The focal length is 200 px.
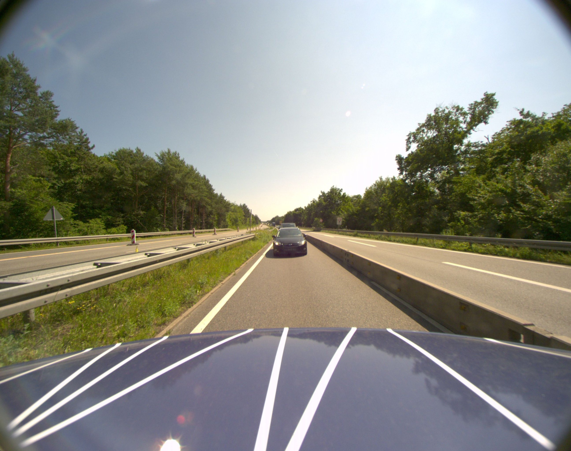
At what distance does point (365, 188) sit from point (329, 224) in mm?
12632

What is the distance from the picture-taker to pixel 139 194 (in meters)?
30.3

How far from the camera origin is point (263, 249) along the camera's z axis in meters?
14.3

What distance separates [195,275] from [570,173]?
55.9 ft

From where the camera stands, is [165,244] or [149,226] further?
[149,226]

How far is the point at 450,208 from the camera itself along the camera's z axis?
2398 cm

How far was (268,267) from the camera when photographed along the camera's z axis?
26.9 ft

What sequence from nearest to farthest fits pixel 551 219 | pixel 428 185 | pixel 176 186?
1. pixel 551 219
2. pixel 428 185
3. pixel 176 186

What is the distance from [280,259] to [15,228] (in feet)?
74.9

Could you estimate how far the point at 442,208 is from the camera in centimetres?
2589

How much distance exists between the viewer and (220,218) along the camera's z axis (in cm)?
6743

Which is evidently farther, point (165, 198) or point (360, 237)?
point (165, 198)

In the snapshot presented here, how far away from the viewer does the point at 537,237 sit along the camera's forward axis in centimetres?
958

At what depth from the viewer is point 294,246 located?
35.1ft

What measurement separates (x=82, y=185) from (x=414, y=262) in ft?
119

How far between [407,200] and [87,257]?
36.8 m

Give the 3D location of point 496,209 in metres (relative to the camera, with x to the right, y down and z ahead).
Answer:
(12.39, -1.09, 11.85)

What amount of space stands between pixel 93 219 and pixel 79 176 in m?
5.89

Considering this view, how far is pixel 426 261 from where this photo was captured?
863cm

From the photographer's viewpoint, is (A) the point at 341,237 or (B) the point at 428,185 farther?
(B) the point at 428,185

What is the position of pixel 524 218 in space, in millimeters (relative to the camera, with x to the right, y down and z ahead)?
(11662, -461, 9817)

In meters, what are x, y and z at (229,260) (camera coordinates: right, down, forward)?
(-2.47, 1.42, 8.61)

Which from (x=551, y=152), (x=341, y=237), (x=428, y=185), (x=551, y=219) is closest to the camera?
(x=551, y=219)
